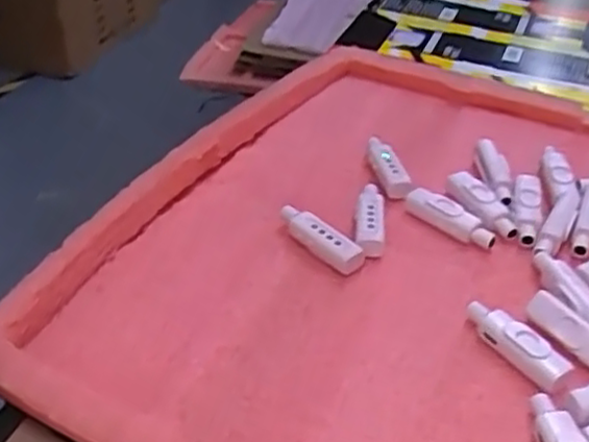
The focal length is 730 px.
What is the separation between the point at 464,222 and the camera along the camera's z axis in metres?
0.405

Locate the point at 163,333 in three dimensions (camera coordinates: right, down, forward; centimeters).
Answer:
(-6.2, 5.3, 34.2)

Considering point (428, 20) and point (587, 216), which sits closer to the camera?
point (587, 216)

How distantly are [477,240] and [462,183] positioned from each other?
1.79 inches

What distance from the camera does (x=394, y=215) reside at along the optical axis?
0.427m

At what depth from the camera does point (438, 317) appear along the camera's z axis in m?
0.357

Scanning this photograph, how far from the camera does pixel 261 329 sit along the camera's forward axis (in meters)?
0.350

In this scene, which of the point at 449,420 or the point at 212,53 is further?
the point at 212,53

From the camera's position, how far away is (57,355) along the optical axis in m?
0.318

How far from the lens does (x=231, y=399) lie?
312mm

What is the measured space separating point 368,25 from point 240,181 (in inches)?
13.58

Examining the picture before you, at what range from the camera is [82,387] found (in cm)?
30.4

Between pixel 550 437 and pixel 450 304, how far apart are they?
8.8 cm

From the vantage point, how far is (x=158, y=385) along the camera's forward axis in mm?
313

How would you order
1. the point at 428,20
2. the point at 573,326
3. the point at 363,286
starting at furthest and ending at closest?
the point at 428,20 > the point at 363,286 > the point at 573,326

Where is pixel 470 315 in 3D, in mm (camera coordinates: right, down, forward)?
(86, 46, 355)

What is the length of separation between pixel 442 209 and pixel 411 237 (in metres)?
0.024

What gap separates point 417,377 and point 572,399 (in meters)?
0.066

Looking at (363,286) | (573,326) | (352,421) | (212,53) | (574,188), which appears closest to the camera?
(352,421)

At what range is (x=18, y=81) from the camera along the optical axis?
7.035ft

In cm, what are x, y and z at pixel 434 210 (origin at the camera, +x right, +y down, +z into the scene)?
(7.9, -0.6, 41.3)

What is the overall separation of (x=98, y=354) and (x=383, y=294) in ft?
0.467

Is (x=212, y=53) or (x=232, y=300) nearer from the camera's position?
(x=232, y=300)
